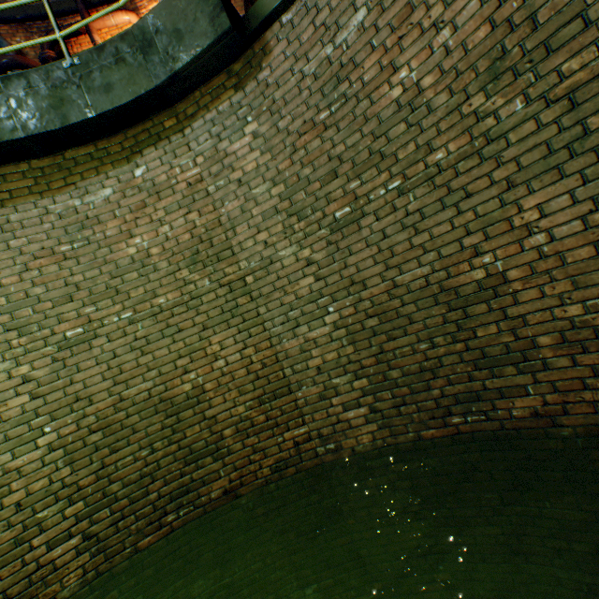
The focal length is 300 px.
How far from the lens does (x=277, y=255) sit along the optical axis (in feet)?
10.6

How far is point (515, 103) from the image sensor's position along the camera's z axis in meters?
2.03

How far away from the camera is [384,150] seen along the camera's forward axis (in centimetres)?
264

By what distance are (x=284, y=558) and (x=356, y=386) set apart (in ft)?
6.81

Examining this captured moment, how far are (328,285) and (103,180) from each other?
9.26 feet

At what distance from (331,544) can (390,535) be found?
0.64 metres

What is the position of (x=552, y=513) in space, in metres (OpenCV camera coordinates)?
(2.10, 1.77, 2.48)

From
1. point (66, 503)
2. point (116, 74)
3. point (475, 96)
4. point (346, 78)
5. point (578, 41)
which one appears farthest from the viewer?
point (116, 74)

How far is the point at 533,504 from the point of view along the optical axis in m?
2.56

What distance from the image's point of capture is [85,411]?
3.10 meters

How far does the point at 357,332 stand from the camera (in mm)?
3031

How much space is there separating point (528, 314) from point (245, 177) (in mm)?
2907

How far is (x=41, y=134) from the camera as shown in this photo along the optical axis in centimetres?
307

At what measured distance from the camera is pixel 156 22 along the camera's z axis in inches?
119

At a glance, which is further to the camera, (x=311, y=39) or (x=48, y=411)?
(x=48, y=411)

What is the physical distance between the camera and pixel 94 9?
6.74 metres

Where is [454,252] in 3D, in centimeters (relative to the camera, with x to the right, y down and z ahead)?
(129, -39, 250)

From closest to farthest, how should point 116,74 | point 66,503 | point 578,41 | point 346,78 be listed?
1. point 578,41
2. point 346,78
3. point 66,503
4. point 116,74

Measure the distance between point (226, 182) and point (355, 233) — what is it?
1548 mm

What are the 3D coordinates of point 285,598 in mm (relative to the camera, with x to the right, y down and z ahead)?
(-147, 3231, 3236)

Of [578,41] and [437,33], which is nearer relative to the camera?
[578,41]

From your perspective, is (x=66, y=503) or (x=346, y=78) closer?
(x=346, y=78)

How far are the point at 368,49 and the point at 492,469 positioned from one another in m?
3.83
